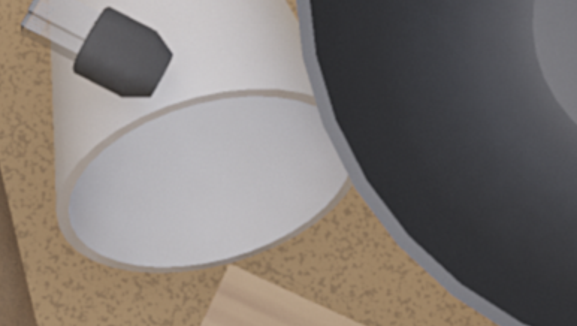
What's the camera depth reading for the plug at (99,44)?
37.5 centimetres

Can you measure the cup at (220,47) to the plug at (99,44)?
3.2 centimetres

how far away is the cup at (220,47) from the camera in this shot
39.2 centimetres

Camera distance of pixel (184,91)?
38.2 centimetres

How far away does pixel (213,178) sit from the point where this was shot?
45.5 centimetres

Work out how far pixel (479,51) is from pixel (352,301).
9.5 centimetres

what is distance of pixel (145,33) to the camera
37.8 centimetres

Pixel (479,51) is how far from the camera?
39.7 centimetres

